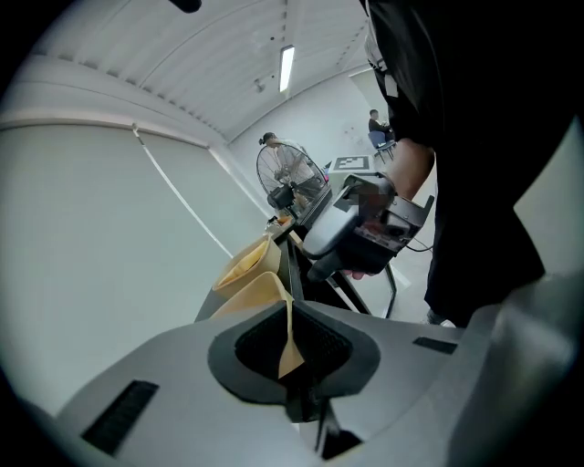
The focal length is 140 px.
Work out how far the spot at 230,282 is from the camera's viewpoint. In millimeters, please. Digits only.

234

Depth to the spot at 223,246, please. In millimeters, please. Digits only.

1203

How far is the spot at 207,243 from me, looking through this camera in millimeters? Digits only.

1031

